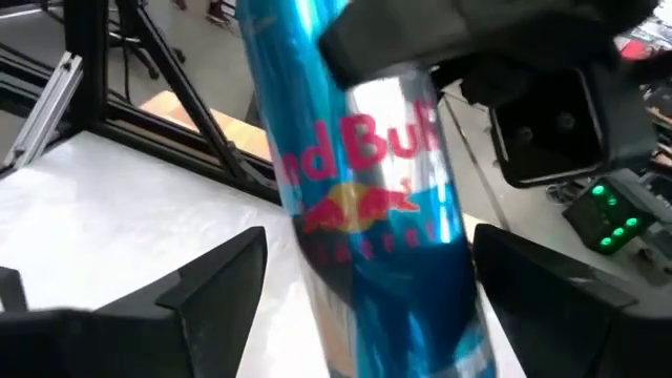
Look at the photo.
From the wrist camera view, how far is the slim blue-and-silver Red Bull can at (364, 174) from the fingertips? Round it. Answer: About 3 cm.
